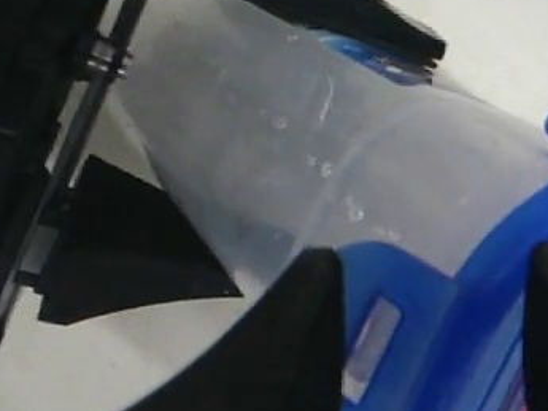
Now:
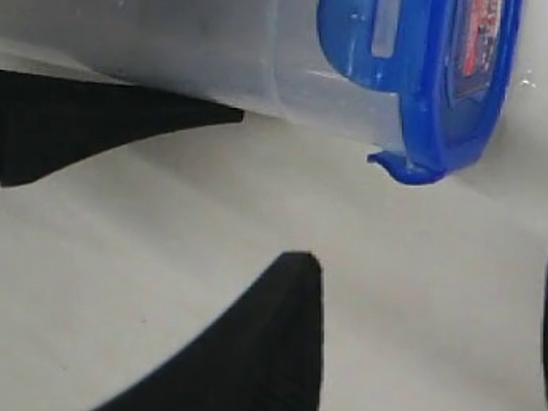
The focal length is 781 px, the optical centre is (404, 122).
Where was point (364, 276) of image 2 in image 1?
hidden
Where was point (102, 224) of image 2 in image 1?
hidden
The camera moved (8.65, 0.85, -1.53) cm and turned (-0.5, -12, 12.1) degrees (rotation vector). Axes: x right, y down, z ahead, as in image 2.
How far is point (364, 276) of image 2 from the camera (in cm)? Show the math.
Match in image 1: hidden, so can't triangulate
Depth by eye ≈ 28.4 cm
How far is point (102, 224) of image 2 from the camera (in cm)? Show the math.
Match in image 1: hidden, so can't triangulate
Depth by eye ≈ 31.0 cm
